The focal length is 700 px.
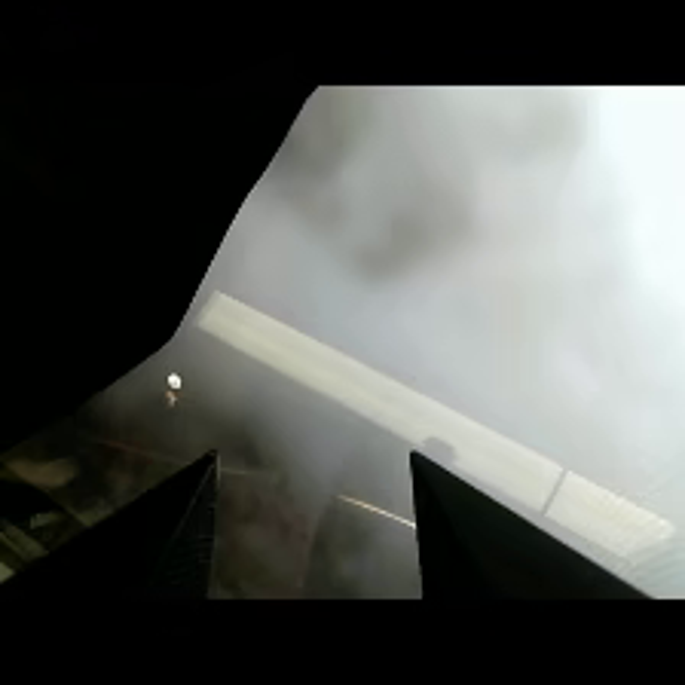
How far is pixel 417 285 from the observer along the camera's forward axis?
286mm

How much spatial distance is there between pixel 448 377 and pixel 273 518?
117 millimetres

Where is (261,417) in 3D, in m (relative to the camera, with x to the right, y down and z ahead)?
(-0.017, 0.018, 0.338)

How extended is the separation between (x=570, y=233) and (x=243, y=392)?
0.163 metres

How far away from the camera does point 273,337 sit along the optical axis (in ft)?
1.064

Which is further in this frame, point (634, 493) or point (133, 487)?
point (133, 487)

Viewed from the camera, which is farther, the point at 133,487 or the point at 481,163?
the point at 133,487

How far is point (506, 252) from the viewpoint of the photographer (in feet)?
0.871

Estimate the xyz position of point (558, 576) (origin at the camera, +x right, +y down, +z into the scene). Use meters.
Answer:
(0.040, 0.030, 0.108)

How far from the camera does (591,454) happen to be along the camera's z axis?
26.6 centimetres

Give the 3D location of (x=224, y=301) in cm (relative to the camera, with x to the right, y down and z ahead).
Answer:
(-3.4, -3.8, 33.2)

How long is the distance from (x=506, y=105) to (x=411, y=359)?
0.103 metres

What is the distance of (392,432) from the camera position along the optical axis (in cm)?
30.5

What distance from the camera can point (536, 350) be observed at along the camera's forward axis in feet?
0.880

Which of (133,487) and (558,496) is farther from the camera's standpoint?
(133,487)

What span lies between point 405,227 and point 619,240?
7.9 centimetres

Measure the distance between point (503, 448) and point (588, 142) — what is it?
11.8 centimetres

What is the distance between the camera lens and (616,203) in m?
0.243

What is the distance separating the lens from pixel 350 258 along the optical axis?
0.977 feet

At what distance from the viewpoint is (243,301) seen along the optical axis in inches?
12.95

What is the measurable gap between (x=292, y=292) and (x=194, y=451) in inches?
4.11
